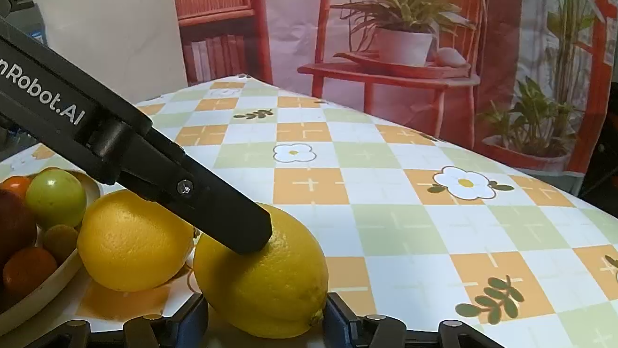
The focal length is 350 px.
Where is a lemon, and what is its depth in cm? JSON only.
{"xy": [269, 292], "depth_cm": 12.2}
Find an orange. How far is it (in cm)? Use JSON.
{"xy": [31, 264], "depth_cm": 16.6}
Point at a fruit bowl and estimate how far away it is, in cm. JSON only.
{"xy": [47, 292], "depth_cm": 16.2}
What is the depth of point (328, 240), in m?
0.213
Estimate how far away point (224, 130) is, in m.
0.370
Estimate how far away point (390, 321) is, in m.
0.095
